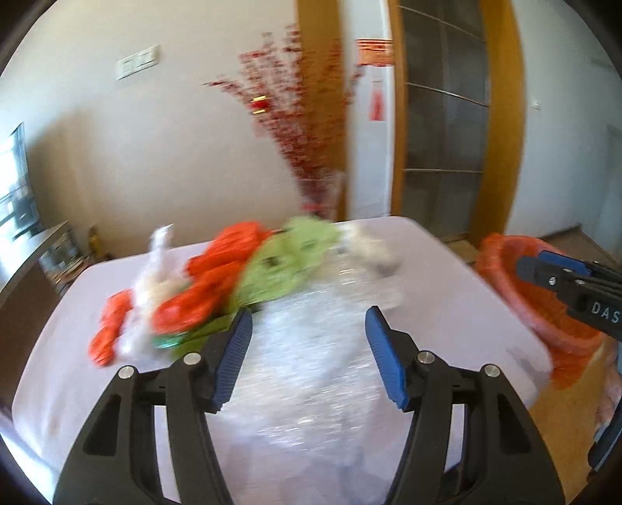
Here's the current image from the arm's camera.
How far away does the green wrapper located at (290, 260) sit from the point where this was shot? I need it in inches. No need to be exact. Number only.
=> 8
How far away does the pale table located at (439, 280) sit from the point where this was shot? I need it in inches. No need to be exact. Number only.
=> 11
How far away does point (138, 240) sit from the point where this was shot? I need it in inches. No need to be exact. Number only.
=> 34
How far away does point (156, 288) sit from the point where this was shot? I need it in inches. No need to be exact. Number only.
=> 9
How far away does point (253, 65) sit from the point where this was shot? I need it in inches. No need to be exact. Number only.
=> 24
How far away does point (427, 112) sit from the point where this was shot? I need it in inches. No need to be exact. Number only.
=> 42
